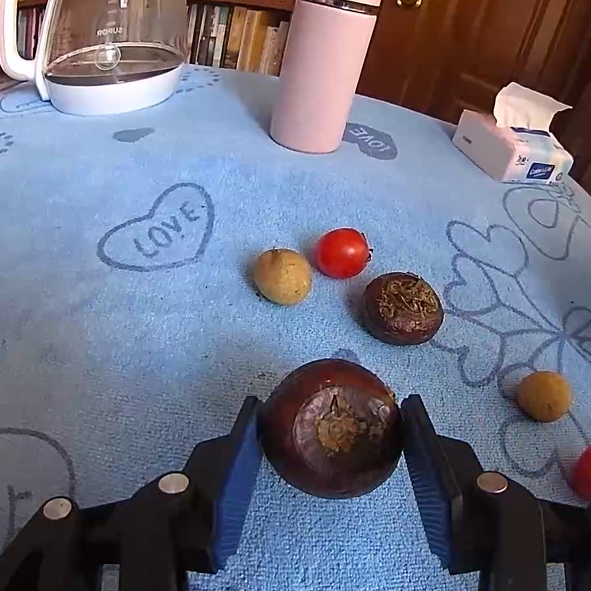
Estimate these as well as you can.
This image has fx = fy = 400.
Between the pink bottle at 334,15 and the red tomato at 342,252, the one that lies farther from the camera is the pink bottle.
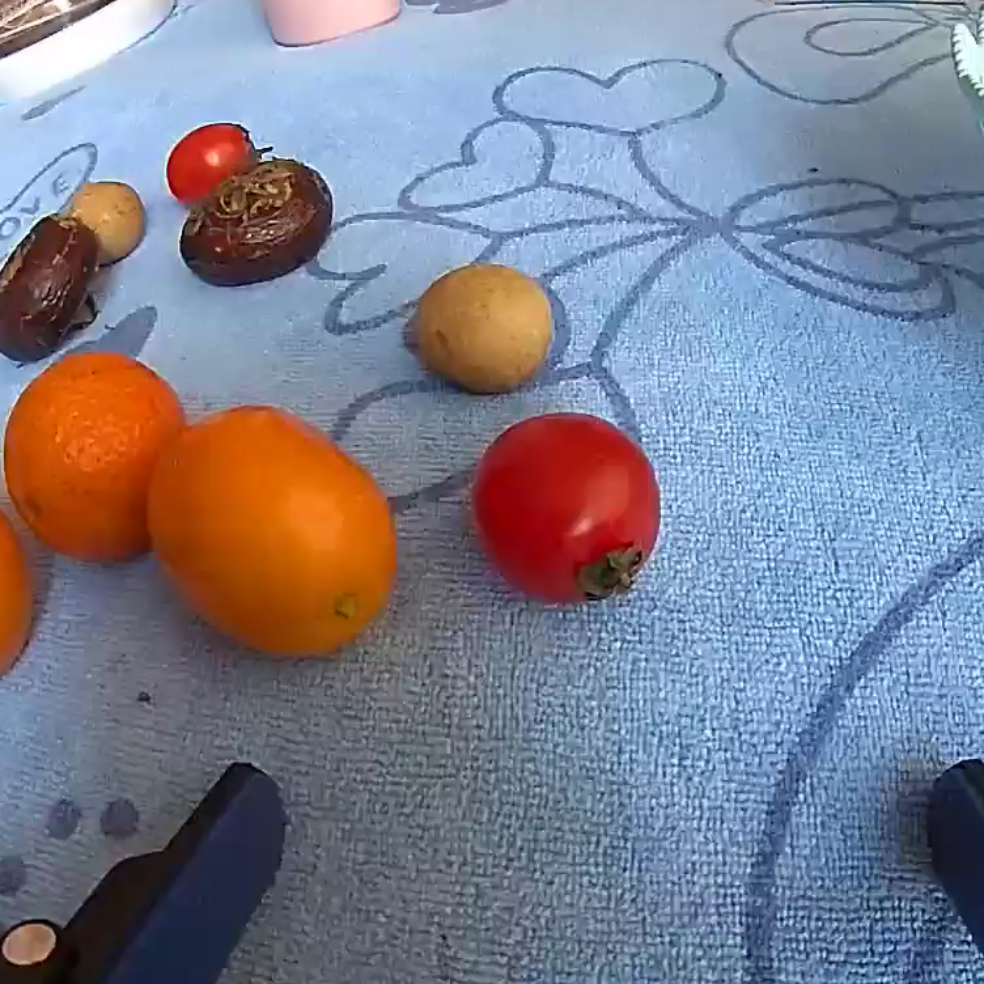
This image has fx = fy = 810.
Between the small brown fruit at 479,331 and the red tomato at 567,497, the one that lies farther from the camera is the small brown fruit.
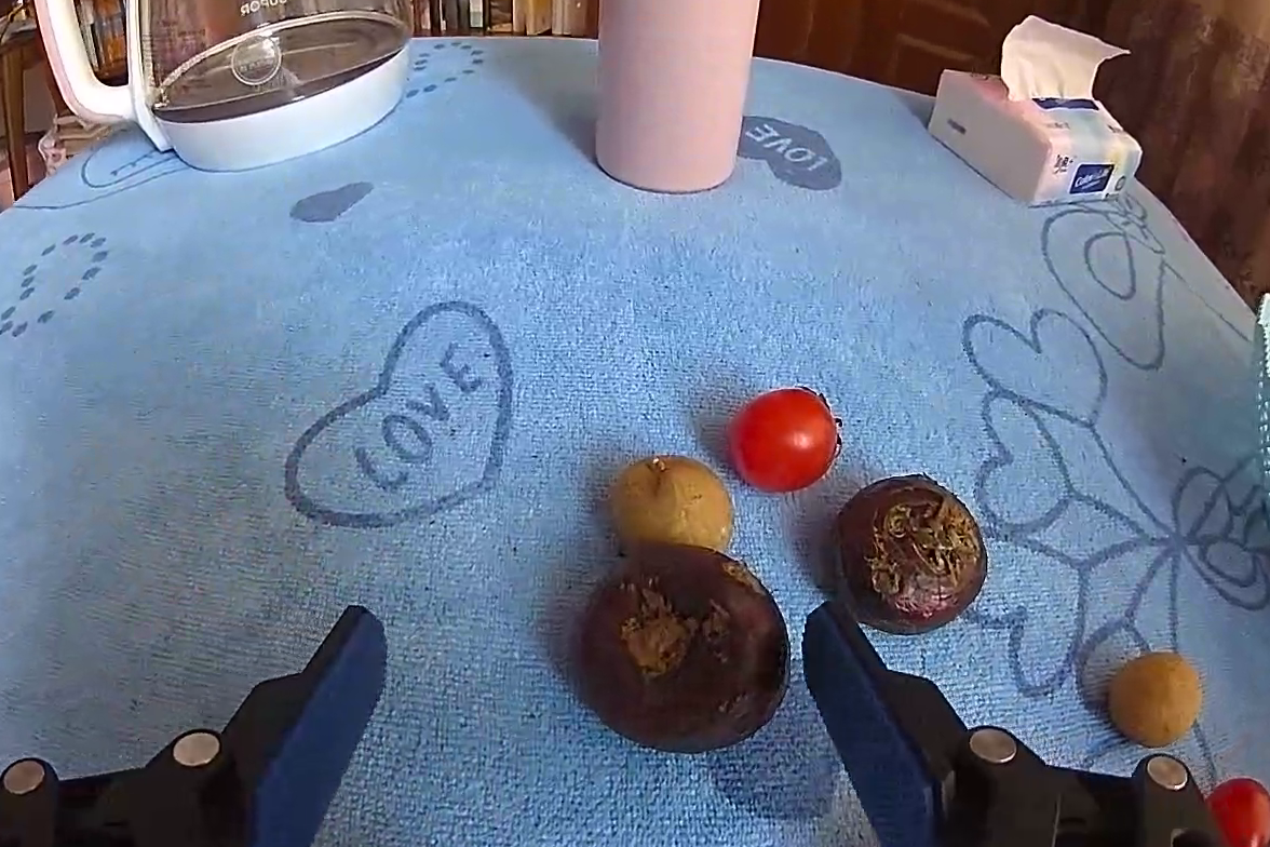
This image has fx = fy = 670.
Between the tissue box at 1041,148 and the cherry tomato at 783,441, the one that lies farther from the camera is the tissue box.
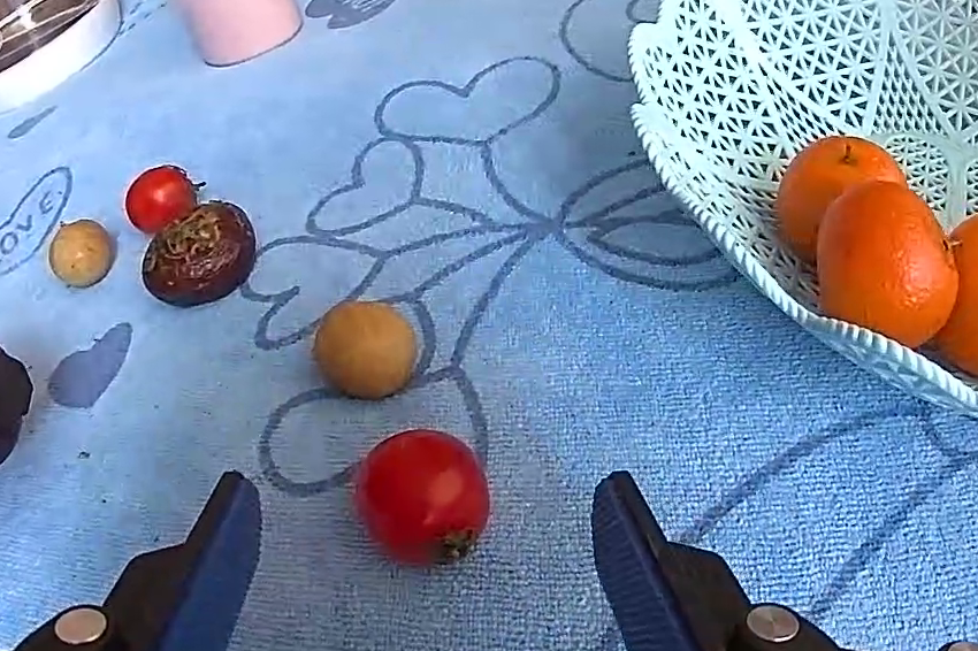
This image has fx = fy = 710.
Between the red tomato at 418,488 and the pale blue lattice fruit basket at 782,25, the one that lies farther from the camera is the pale blue lattice fruit basket.
